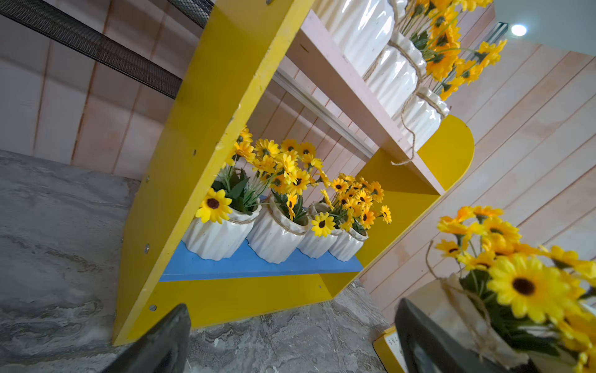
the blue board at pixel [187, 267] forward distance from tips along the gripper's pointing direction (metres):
0.12
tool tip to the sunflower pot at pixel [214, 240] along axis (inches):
6
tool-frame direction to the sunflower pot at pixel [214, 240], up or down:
down
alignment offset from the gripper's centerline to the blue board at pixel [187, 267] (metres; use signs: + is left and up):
[0.13, -0.10]
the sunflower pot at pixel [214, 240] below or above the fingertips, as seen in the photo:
above
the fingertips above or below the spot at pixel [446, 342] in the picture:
above
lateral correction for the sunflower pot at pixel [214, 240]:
left
